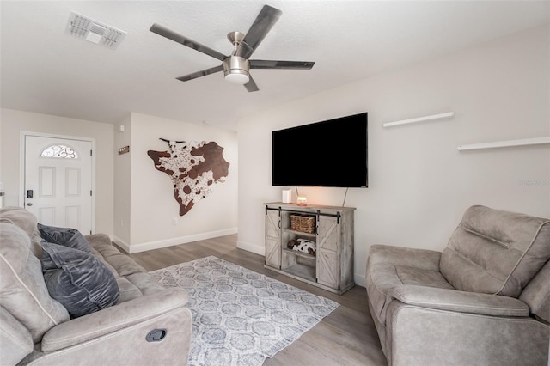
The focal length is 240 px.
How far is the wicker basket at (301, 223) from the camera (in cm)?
299.6
